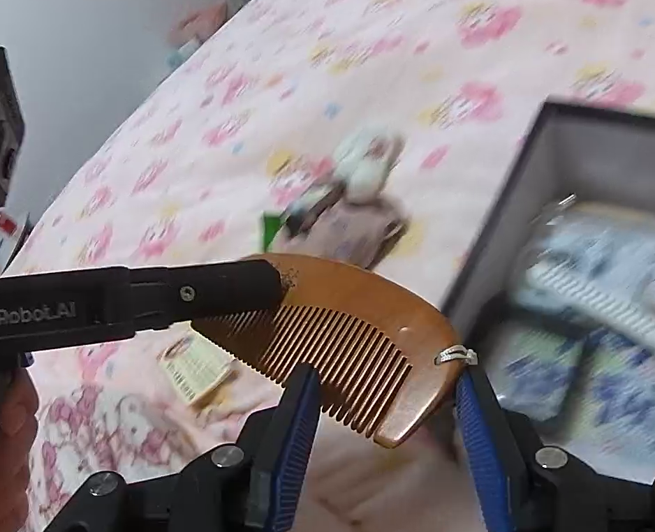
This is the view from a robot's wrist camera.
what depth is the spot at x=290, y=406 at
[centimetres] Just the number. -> 9.9
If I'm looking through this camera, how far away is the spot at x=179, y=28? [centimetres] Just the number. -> 200.3
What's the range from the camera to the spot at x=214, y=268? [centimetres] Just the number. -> 14.4
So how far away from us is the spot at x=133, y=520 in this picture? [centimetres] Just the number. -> 6.7
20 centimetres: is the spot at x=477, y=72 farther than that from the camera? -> Yes.
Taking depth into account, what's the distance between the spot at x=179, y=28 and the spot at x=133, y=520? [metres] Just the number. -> 2.487
